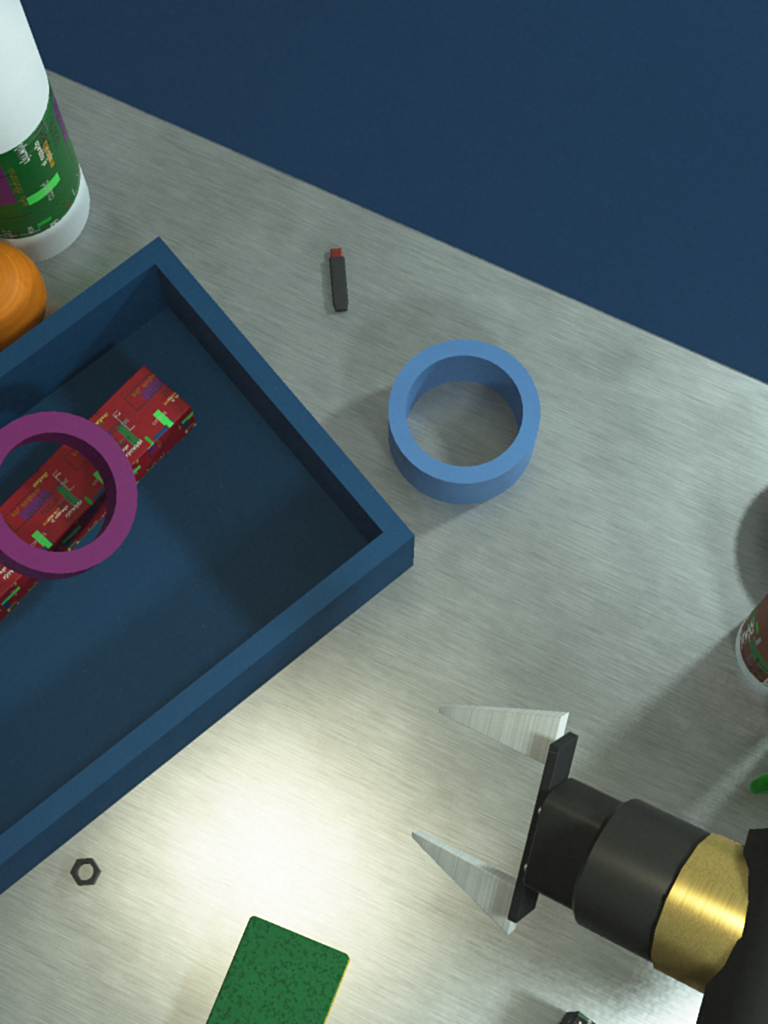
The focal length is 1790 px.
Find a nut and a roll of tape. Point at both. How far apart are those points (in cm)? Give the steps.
Nut: at (79, 865), depth ~ 111.8 cm
Roll of tape: at (111, 477), depth ~ 112.9 cm
Offset across the image ~ 24.3 cm
Depth offset = 112.9 - 111.8 = 1.1 cm
Distance = sqrt(offset across the image**2 + depth offset**2) = sqrt(24.3**2 + 1.1**2) = 24.3 cm
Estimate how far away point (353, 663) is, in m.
1.159
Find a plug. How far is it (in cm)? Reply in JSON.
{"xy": [338, 280], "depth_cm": 122.5}
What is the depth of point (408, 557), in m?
1.145
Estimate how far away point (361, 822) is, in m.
1.131
